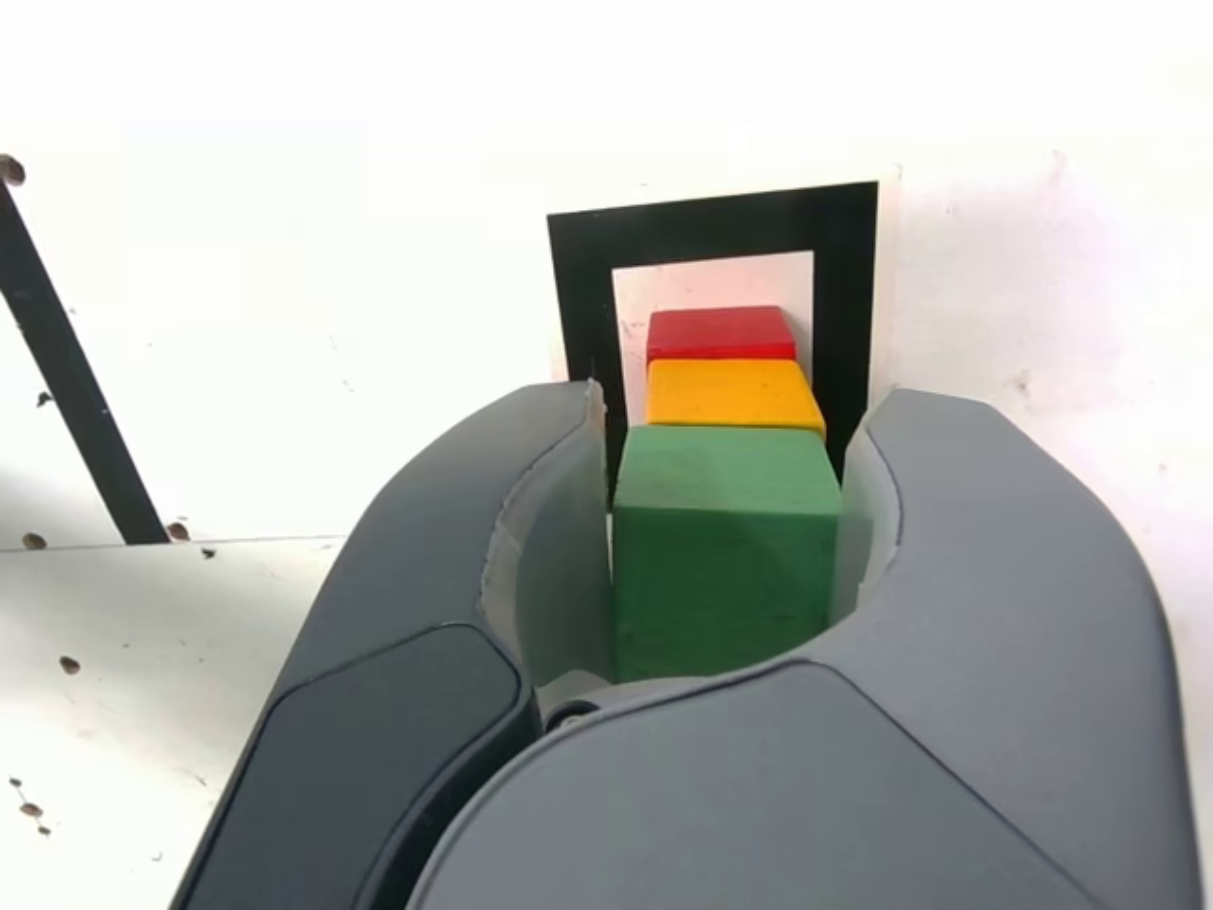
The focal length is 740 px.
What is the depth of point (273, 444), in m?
0.27
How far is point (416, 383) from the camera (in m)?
0.25
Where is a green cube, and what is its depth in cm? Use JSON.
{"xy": [726, 510], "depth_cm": 12.5}
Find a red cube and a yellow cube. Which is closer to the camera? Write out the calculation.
Red cube: at (740, 332), depth ≈ 20.8 cm
Yellow cube: at (692, 393), depth ≈ 17.7 cm
Compare the depths: 17.7 < 20.8
Closer: yellow cube
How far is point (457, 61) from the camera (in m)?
0.21
